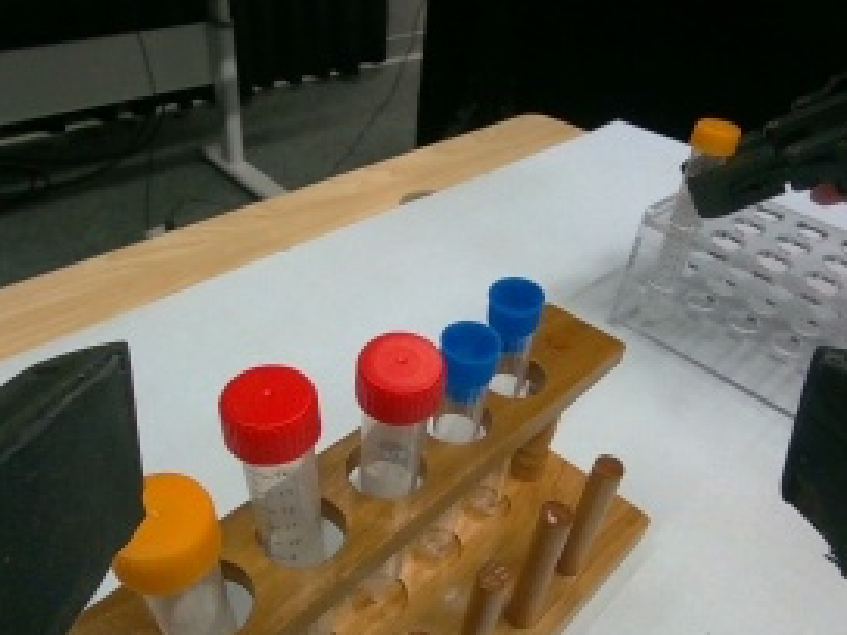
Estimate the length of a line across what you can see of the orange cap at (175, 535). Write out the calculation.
Real size ≈ 2.1 cm
Endpoints: (153, 592), (195, 484)
Size in the image = √((195 - 153)² + (592 - 484)²) = 116 px
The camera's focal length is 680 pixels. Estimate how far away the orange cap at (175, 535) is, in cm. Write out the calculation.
Distance from the camera = focal length × real size / size in the image = 680 × 2.1 / 116 = 12.3 cm
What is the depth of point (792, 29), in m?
0.939
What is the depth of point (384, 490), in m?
0.179
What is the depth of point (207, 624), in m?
0.144
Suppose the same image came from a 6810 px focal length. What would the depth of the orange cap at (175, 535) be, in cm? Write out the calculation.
Distance from the camera = focal length × real size / size in the image = 6810 × 2.1 / 116 = 123.3 cm
